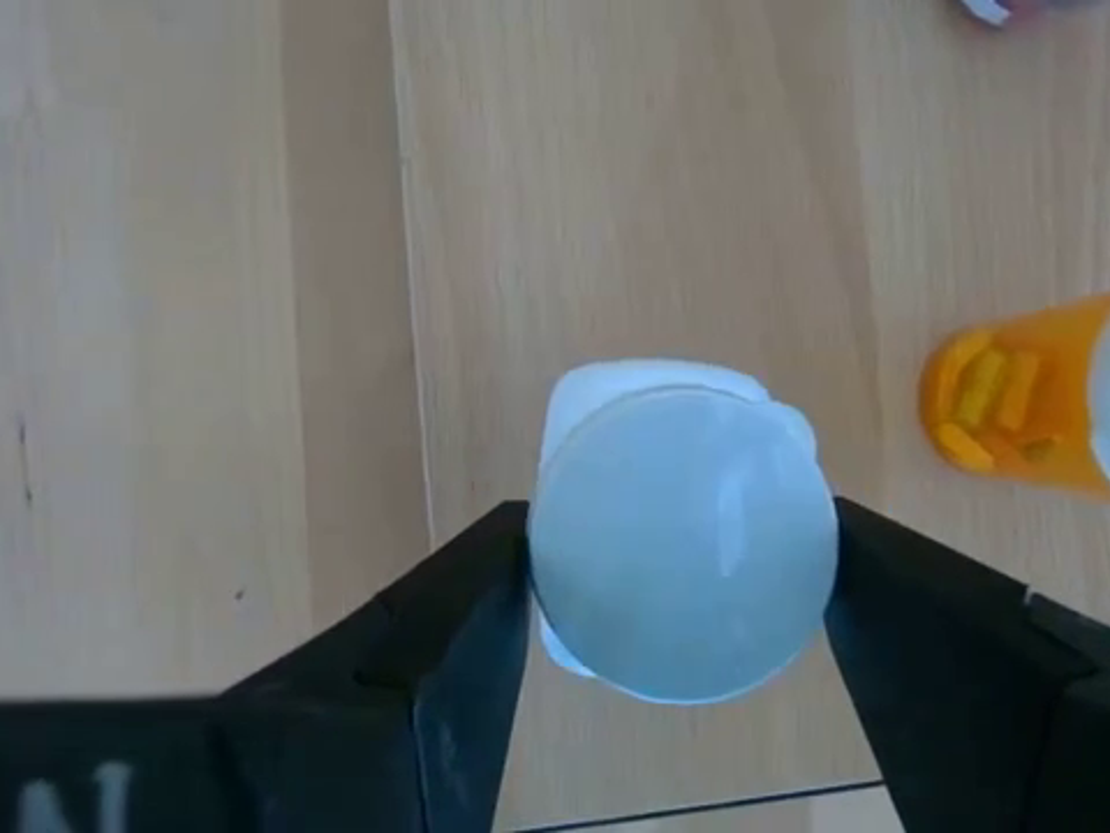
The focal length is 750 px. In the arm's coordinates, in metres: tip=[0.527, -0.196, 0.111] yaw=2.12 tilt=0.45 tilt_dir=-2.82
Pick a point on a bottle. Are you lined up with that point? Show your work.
Bottle: at (683, 537)
Going straight down, the gripper lands at: (672, 538)
Offset right in the image ≈ -0.003 m
Offset up in the image ≈ 0.002 m
Image right, in the arm's axes = (cos(yaw), sin(yaw)) = (cos(2.12), sin(2.12)) = (-0.522, 0.853)
Image up, in the arm's axes = (-sin(yaw), cos(yaw)) = (-0.853, -0.522)
Move = offset right * image right + offset up * image up = -0.003 * (-0.522, 0.853) + 0.002 * (-0.853, -0.522) = (0.000, -0.004) m
New position = tip + move = (0.527, -0.196) + (0.000, -0.004) = (0.527, -0.200) m
Distance to move = sqrt(0.000^2 + (-0.004)^2) = 0.004 m
Lined up (within 0.02 m)? 0.004 < 0.02, so yes
